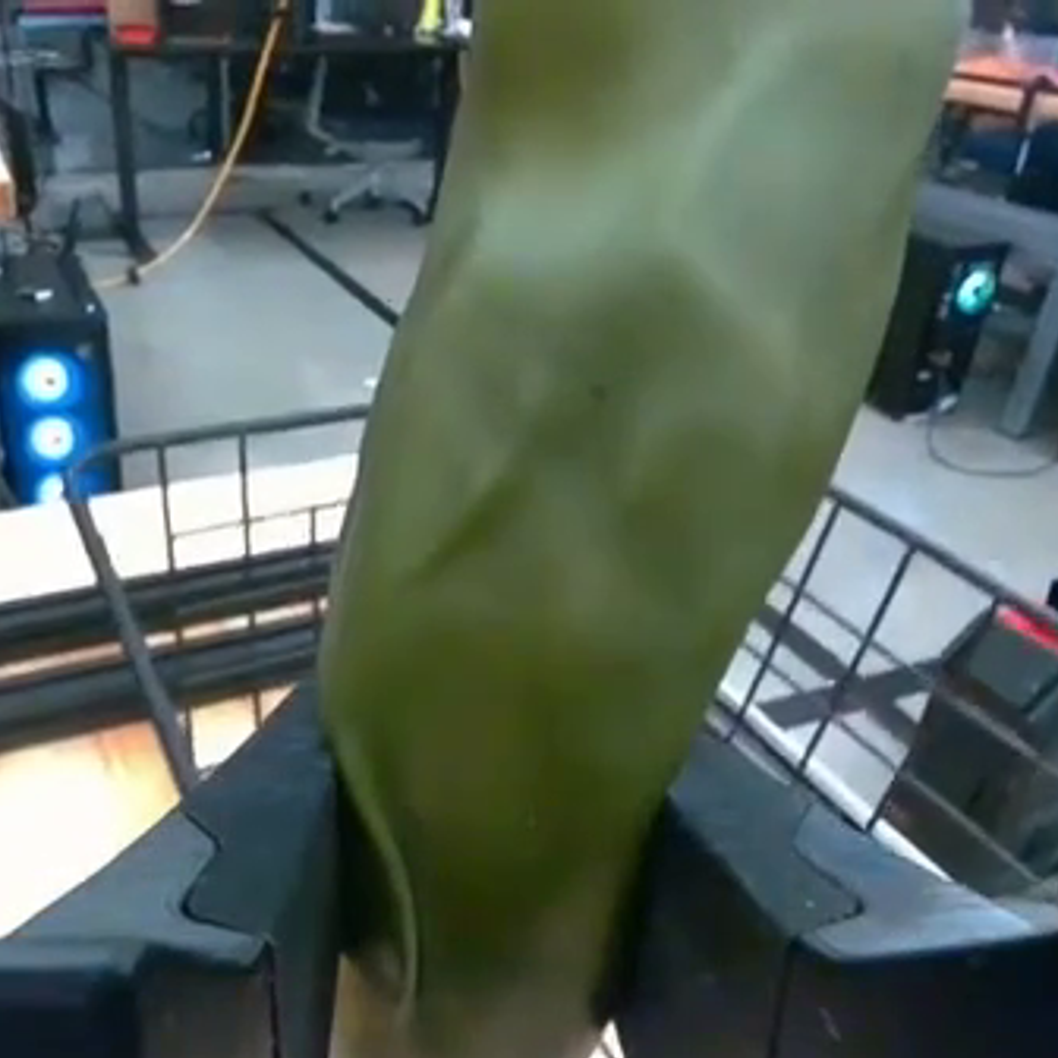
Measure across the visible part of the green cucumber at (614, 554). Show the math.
True size ~ 3.0 cm
Opposite edges: (358, 486), (762, 594)
Size in pixels = sqrt((762 - 358)**2 + (594 - 486)**2) = 418 px
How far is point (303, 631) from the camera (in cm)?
42.4
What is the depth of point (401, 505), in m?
0.07
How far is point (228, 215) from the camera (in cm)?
431.6
